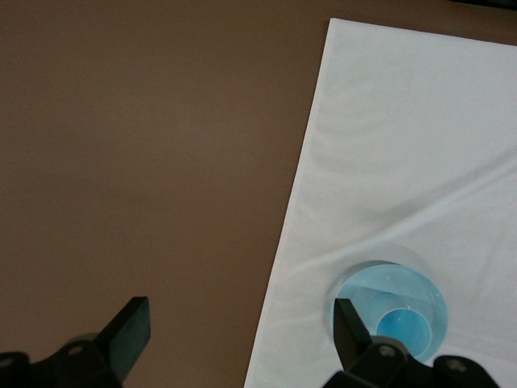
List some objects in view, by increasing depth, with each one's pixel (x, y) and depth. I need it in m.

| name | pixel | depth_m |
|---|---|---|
| white cloth | [409, 157] | 0.498 |
| blue plastic cup | [394, 301] | 0.509 |

